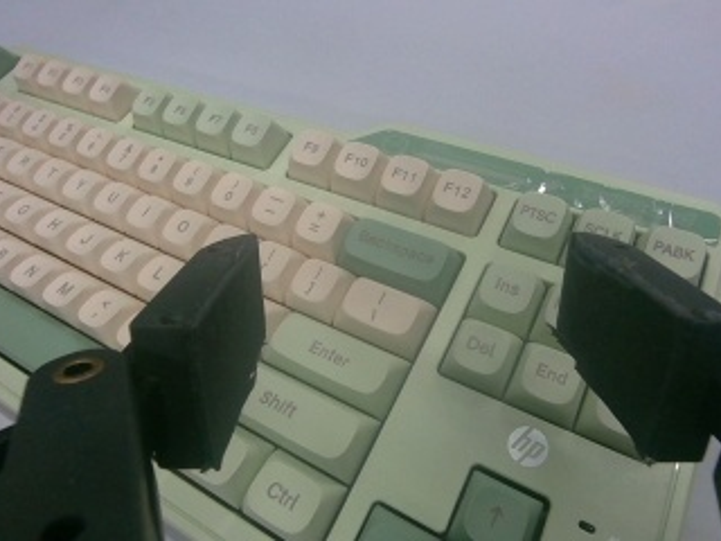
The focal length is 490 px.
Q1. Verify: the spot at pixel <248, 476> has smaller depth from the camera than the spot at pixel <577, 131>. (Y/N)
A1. Y.

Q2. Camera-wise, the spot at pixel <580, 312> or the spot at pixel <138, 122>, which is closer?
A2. The spot at pixel <580, 312>.

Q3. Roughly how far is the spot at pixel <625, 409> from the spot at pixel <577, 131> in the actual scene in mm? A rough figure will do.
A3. Approx. 169 millimetres.

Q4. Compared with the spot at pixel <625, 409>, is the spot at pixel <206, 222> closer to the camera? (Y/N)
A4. N.

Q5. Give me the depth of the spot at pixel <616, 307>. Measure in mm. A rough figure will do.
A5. Approx. 81 millimetres.

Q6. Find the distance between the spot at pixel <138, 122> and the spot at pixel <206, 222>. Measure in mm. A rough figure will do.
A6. Approx. 74 millimetres.

